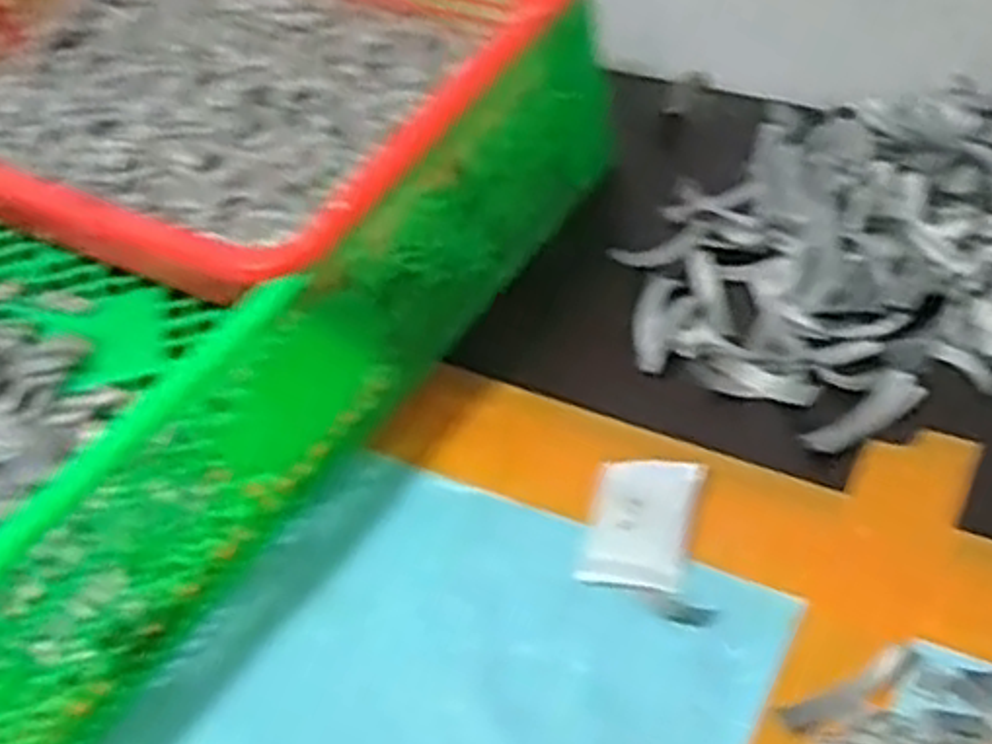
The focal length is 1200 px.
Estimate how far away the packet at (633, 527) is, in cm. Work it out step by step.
Edges: (657, 459), (629, 589)
Actual size ≈ 5.4 cm
Size in pixels = √((657 - 629)² + (589 - 459)²) = 133 px
Depth = focal length × actual size / size in pixels = 1200 × 5.4 / 133 = 48.7 cm
